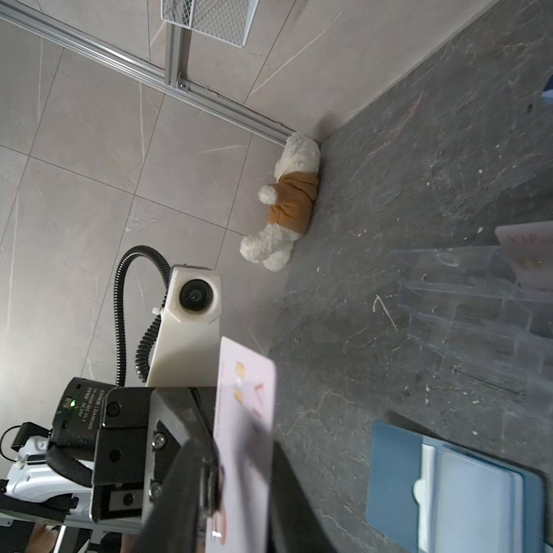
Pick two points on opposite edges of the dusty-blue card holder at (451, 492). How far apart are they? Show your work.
True size ~ 16.6 cm
Opposite edges: (368, 485), (545, 500)
Apparent size = sqrt((545 - 368)**2 + (500 - 485)**2) = 178 px
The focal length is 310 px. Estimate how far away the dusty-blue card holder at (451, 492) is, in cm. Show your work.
Distance from the camera = focal length * true size / apparent size = 310 * 16.6 / 178 = 28.9 cm
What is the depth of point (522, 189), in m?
0.303
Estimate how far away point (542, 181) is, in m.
0.289
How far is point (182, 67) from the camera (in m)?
0.743
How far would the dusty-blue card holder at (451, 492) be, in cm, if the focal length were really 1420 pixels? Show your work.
Distance from the camera = focal length * true size / apparent size = 1420 * 16.6 / 178 = 132.4 cm
